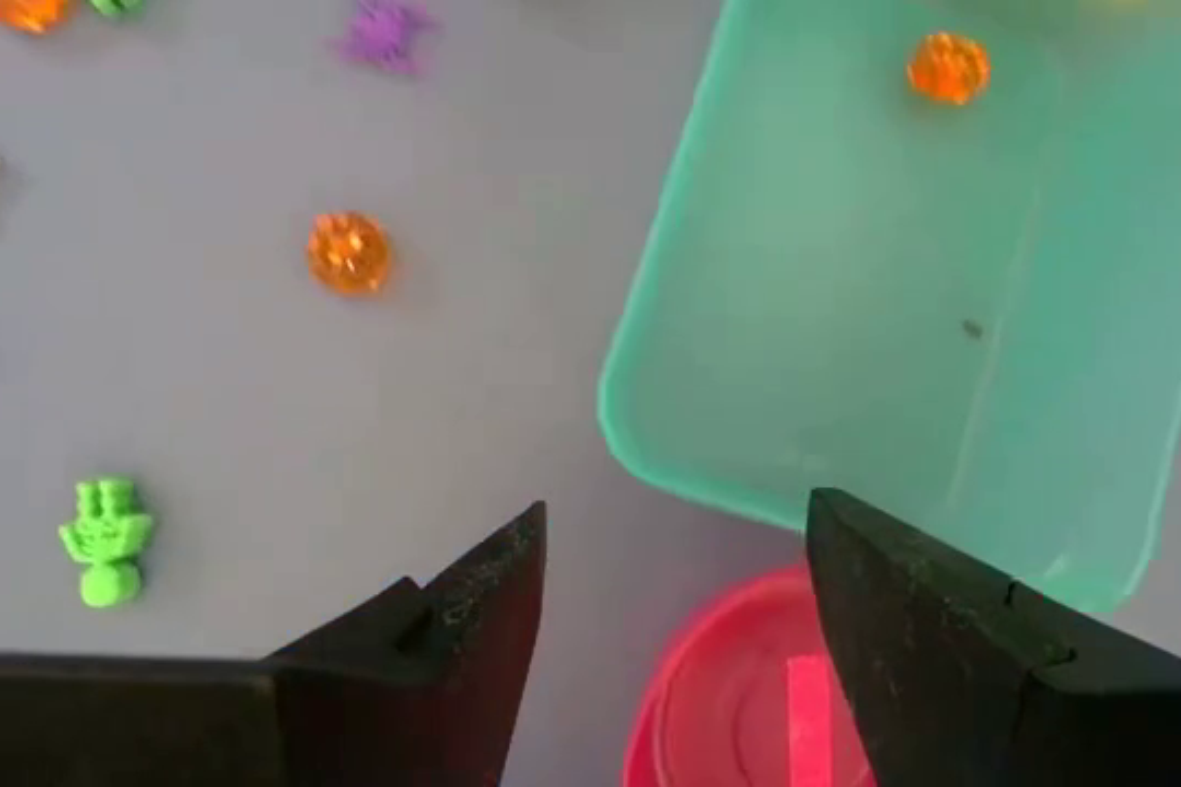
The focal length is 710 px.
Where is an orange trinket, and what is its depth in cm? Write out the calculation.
Position in the image: (948, 64)
Edge pixels: (908, 59), (988, 79)
Apparent size = √((988 - 908)² + (79 - 59)²) = 82 px
True size ≈ 2.5 cm
Distance from the camera = focal length · true size / apparent size = 710 · 2.5 / 82 = 21.6 cm
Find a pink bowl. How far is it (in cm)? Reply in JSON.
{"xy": [766, 700], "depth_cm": 21.0}
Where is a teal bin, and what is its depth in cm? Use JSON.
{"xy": [917, 285], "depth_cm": 22.6}
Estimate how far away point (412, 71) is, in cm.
21.9
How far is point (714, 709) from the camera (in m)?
0.209
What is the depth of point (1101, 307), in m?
0.194
